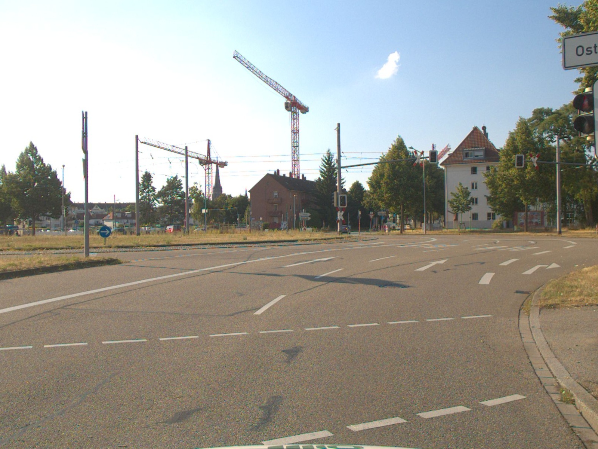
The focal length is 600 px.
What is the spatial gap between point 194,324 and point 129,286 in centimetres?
567

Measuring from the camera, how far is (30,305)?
10838 mm

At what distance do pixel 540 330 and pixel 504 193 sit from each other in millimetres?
59874

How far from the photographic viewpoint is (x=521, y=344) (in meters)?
7.71

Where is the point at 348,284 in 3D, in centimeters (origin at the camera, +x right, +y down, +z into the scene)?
(117, 138, 1453)

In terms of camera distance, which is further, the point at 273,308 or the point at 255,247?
the point at 255,247

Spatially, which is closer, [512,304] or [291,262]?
[512,304]

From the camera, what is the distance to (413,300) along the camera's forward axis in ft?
38.6

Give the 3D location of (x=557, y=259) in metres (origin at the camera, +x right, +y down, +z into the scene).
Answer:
(9.14, 1.19, 21.61)

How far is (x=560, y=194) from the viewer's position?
63351mm

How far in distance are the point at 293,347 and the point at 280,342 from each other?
25cm

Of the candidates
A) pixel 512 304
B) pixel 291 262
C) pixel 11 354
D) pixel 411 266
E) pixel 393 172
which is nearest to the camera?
pixel 11 354

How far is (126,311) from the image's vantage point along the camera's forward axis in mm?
10207

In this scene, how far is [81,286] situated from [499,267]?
12195 millimetres

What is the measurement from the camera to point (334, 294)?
12783mm

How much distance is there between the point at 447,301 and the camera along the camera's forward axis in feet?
38.2

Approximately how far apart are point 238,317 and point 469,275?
29.6 ft

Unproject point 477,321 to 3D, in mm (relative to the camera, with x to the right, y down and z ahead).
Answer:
(2765, 1432, 9430)

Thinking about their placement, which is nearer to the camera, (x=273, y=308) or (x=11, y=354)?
(x=11, y=354)

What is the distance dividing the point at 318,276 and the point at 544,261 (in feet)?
29.7

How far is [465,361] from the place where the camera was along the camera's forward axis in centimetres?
677

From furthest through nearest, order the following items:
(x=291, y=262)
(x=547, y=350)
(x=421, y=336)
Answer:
(x=291, y=262), (x=421, y=336), (x=547, y=350)

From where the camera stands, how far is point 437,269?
18.5 metres
